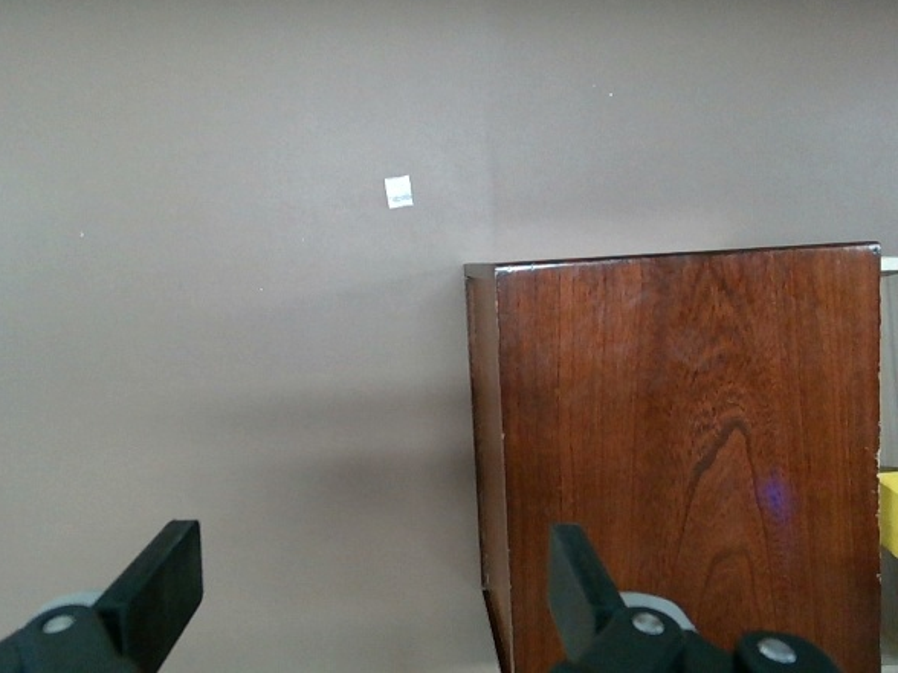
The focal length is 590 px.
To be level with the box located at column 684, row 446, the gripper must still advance 9 inches.
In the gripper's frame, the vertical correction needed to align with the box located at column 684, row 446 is 2 inches down.
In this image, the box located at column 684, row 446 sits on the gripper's right.
